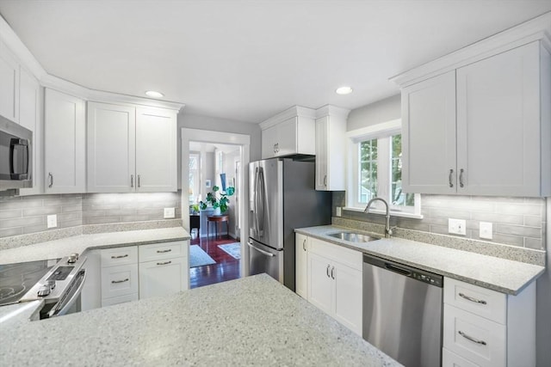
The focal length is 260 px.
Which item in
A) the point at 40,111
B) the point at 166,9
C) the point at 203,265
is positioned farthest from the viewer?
the point at 203,265

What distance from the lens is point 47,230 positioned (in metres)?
2.32

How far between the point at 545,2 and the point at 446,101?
0.66 metres

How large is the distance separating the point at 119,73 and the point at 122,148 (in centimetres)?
80

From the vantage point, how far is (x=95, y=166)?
2.42 m

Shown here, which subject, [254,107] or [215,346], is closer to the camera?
[215,346]

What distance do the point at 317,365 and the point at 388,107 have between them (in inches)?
97.7

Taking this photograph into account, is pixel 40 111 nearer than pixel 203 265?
Yes

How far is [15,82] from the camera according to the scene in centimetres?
165

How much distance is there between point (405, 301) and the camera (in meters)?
1.78

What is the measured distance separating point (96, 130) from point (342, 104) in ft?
8.05

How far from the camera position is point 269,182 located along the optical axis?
2969 mm

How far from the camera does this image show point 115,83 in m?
2.20

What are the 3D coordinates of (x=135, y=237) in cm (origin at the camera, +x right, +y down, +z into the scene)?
(-133, 52, 246)

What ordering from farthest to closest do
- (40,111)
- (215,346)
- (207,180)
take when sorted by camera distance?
(207,180) → (40,111) → (215,346)

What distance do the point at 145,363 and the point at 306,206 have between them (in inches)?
95.9

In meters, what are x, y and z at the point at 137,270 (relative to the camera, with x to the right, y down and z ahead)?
(-1.23, 0.77, 2.29)

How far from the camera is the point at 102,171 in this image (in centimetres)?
246

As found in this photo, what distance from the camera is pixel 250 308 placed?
1.04m

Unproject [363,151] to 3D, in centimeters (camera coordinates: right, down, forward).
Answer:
(101, -37, 297)

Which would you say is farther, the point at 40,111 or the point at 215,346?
the point at 40,111

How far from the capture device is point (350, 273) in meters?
2.22

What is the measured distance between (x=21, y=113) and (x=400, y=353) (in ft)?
10.1
